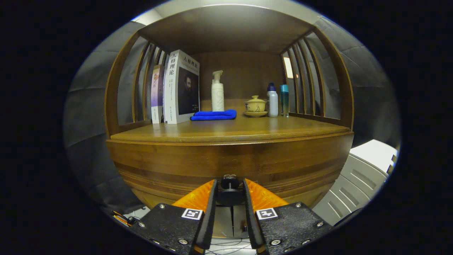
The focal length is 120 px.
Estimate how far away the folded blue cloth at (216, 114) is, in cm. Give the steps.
Actual size ~ 14.1 cm
Edge pixels: (191, 116), (236, 114)
Size in the image = sqrt((236 - 191)**2 + (116 - 114)**2) = 45 px
Distance from the camera = focal length * actual size / size in the image = 120 * 14.1 / 45 = 37.6 cm
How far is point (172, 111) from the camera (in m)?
0.285
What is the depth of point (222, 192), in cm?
11.7
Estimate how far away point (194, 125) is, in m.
0.250
